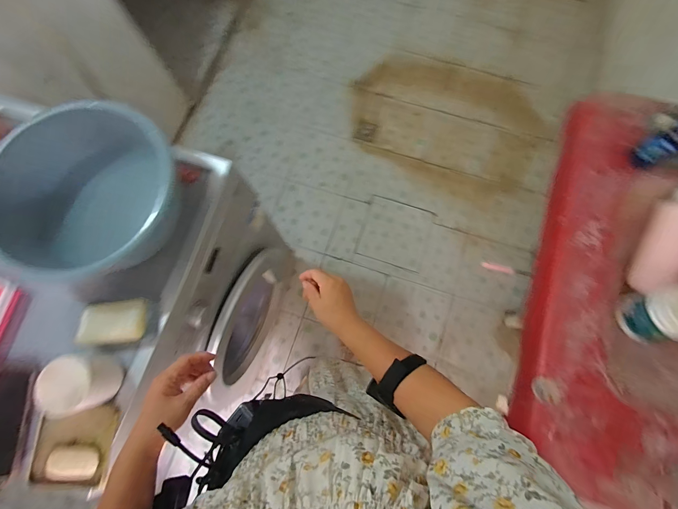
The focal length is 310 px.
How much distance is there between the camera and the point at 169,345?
54.1cm

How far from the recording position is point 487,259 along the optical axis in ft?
4.577

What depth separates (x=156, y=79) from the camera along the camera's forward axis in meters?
1.300

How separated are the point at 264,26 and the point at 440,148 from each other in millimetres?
1159

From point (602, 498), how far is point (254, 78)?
183.3 cm

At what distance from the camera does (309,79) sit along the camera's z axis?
5.168ft

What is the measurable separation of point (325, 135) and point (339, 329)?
1266mm

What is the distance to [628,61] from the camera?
128.7 centimetres

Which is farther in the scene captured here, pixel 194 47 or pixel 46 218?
pixel 194 47

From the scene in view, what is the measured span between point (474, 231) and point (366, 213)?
505mm

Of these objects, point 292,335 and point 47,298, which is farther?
point 292,335

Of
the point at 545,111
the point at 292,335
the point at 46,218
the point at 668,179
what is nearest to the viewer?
the point at 46,218

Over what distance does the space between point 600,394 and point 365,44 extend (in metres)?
1.746

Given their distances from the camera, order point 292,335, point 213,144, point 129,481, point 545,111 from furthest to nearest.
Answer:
point 545,111, point 213,144, point 292,335, point 129,481

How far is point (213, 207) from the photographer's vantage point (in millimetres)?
576

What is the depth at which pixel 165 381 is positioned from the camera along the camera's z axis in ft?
1.329

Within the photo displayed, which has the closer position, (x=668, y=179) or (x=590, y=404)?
(x=590, y=404)

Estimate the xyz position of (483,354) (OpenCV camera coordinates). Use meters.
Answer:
(0.599, 0.414, 1.274)

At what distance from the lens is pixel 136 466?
1.220 feet

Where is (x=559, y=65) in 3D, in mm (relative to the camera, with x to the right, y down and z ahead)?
(1170, -999, 1625)

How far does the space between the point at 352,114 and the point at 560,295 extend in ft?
4.116

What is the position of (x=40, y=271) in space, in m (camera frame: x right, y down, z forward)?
(-0.522, 0.029, 0.538)

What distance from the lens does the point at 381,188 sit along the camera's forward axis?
4.823ft
